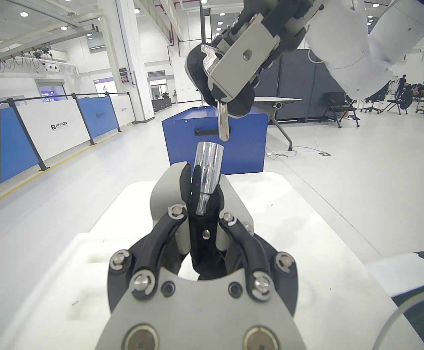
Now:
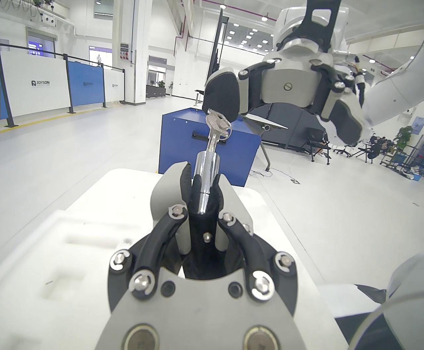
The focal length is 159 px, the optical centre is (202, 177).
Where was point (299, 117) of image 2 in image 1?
[313, 84]
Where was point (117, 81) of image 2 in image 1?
[125, 105]
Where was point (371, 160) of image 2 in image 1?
[405, 111]
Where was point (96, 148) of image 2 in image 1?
[119, 170]
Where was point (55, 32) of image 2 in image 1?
[61, 77]
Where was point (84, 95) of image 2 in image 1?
[100, 125]
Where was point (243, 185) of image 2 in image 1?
[261, 171]
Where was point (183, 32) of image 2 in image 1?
[173, 39]
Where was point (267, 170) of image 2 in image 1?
[290, 150]
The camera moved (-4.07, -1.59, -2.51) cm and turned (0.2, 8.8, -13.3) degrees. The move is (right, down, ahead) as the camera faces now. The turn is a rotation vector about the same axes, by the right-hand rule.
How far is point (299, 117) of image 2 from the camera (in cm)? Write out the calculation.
Same point in image 1: (313, 84)
Lens distortion: too large to triangulate
Depth by eye ≈ 406.7 cm
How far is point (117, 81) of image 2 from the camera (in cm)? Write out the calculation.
Same point in image 1: (125, 105)
Lens distortion: small
With the camera's turn undone = (125, 105) rotated by (-0.2, -8.8, 13.3) degrees = (114, 80)
Parallax in x = 114 − 117 = -3 px, too small to triangulate
Depth by eye ≈ 488.3 cm
